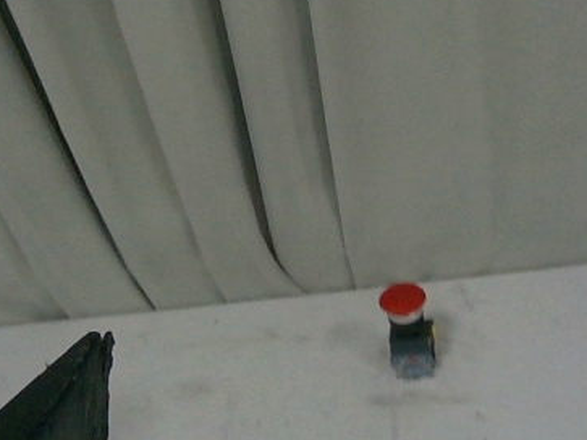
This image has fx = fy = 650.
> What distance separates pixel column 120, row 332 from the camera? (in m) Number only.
0.698
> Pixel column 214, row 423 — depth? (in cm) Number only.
55.7
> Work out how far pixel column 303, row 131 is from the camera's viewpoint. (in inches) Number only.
21.8
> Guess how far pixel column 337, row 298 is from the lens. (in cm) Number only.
66.2
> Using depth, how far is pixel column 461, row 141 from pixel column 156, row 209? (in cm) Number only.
29.2
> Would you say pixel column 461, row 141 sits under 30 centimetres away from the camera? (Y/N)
N
